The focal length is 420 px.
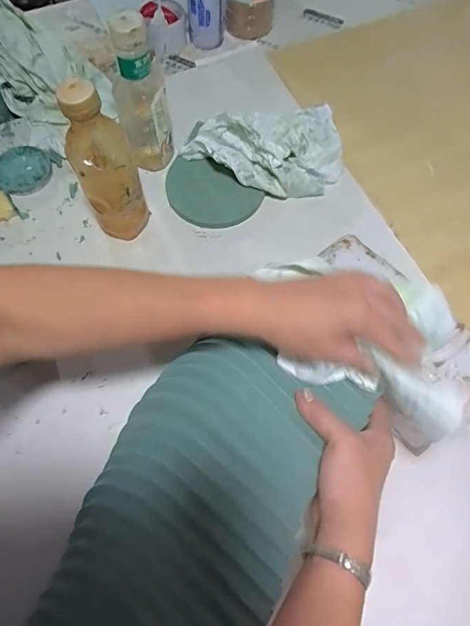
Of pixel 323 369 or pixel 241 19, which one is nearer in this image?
pixel 323 369

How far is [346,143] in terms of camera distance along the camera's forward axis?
702 mm

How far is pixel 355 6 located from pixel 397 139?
1.228 feet

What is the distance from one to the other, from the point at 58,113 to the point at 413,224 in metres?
0.565

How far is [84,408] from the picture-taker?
48.4 cm

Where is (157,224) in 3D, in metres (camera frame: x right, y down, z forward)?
(-0.112, -0.127, 0.595)

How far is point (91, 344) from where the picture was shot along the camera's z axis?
32.7 cm

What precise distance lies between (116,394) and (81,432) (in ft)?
0.186

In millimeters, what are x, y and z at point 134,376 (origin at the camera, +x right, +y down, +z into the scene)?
(-122, 77, 500)

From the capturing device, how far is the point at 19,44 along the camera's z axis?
2.088ft

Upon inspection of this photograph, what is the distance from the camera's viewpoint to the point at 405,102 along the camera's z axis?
70.5cm

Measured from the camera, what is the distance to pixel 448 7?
794 millimetres

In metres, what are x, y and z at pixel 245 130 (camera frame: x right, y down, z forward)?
(0.014, -0.249, 0.577)

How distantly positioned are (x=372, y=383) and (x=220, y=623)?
0.728ft

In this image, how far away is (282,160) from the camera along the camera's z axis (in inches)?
23.64

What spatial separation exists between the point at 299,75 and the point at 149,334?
64.0 cm

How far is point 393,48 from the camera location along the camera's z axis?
74.5 centimetres

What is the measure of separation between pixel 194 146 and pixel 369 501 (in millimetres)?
506

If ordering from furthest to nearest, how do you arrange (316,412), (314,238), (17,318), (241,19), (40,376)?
(241,19)
(314,238)
(40,376)
(316,412)
(17,318)

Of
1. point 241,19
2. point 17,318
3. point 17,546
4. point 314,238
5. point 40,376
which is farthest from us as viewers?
point 241,19

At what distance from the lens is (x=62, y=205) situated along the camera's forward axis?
23.59 inches

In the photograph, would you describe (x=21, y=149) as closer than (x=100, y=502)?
No

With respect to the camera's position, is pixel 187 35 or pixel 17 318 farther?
pixel 187 35
